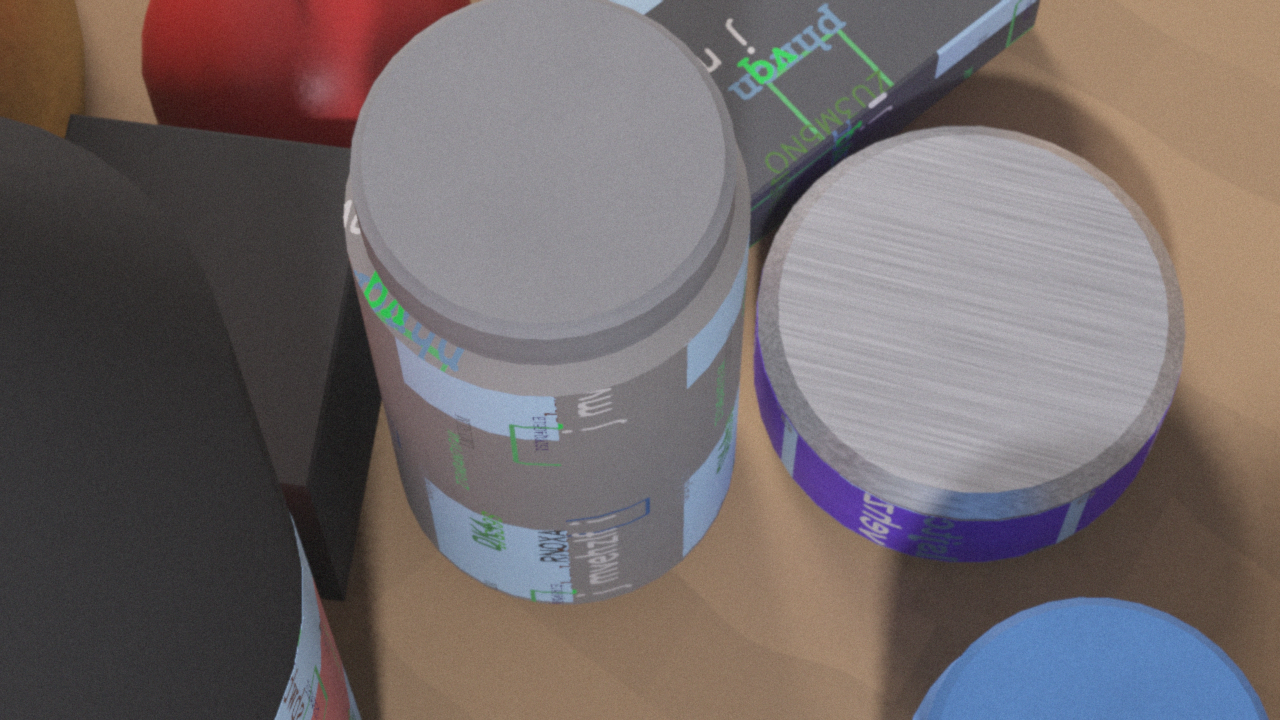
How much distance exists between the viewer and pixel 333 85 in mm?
590

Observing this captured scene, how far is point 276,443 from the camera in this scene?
55.2 cm

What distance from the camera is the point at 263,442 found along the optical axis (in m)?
0.42

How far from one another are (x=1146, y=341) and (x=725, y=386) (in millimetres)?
97

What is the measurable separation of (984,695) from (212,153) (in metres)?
0.18

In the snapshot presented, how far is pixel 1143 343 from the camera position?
59.3 cm

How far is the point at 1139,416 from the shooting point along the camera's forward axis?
588mm

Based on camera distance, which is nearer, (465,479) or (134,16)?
(465,479)

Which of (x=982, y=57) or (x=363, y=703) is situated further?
(x=982, y=57)

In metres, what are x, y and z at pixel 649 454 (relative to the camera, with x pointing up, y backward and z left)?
(-0.017, -0.537, -0.002)

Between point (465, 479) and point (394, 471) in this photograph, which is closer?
point (465, 479)

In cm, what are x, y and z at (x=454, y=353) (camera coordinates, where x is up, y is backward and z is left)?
(0.1, -49.9, 3.1)

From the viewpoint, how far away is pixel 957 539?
0.59 meters

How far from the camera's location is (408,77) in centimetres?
49.9

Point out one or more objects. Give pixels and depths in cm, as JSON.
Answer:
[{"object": "can", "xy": [966, 343], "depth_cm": 59.3}]

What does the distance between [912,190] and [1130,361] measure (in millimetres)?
56

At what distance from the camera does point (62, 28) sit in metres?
0.62

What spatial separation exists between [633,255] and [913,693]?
0.503 ft
